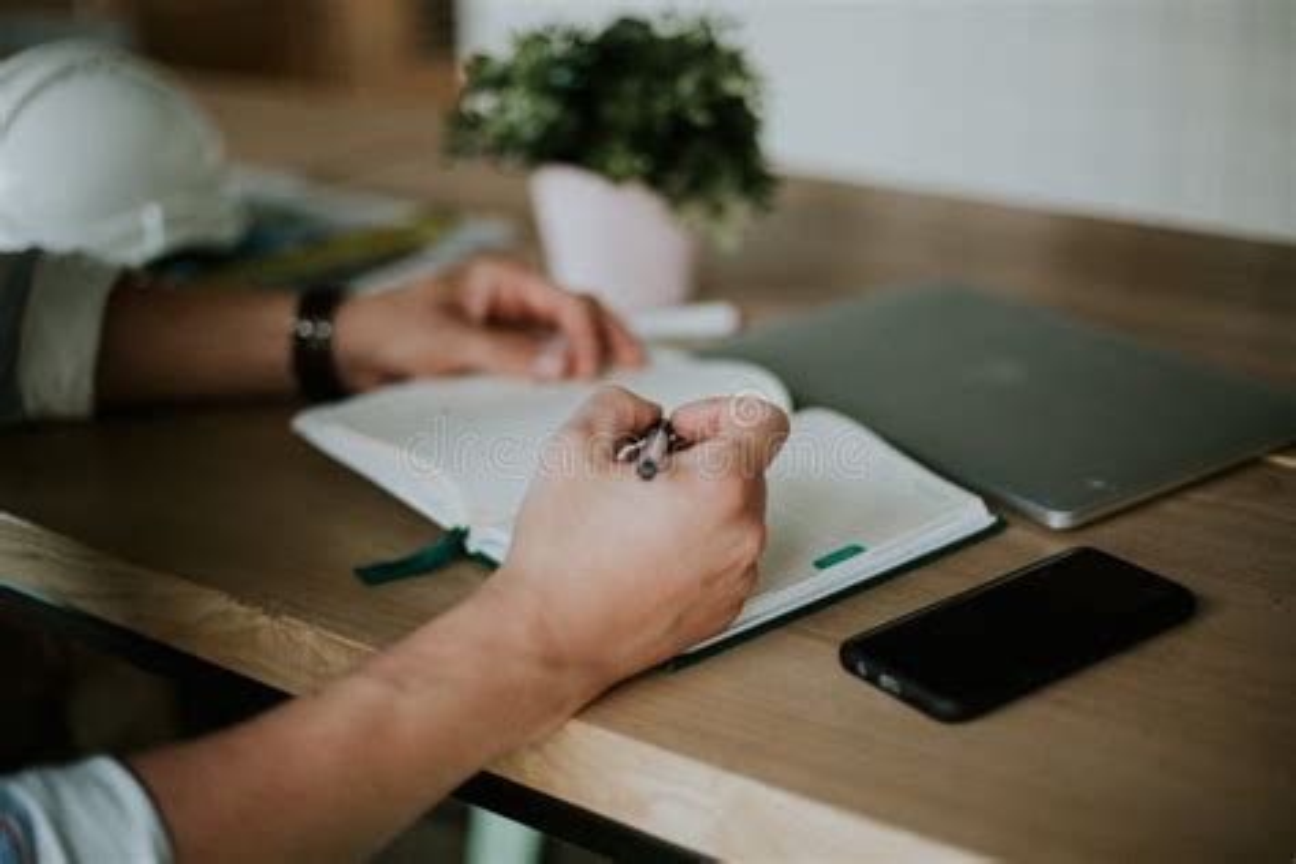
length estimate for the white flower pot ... 10.1 cm
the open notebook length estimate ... 29.0 cm
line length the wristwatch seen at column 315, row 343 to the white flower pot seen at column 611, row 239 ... 18.2 cm
